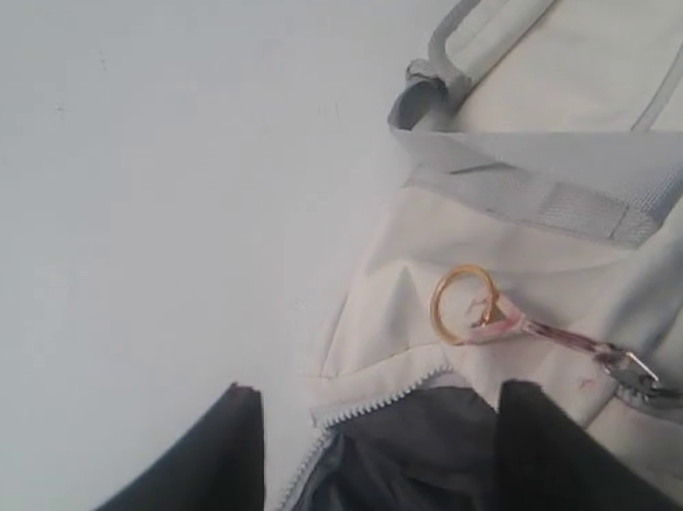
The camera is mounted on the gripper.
how much do we shift the wrist sideways to center the fingers on the zip slider at (621, 364)
In cm, please. Answer: Right by 8.0 cm.
how much do we shift the wrist sideways to center the fingers on the grey webbing strap at (599, 185)
In cm, please. Answer: Right by 8.7 cm.
In the gripper's own coordinates, how far up or down is the grey webbing strap at (599, 185) from its approach axis in cm? Answer: Up by 0.3 cm.
Advance the TCP 9 cm along its approach direction: would it remain short of the grey webbing strap at (599, 185)? Yes or no? Answer: Yes.
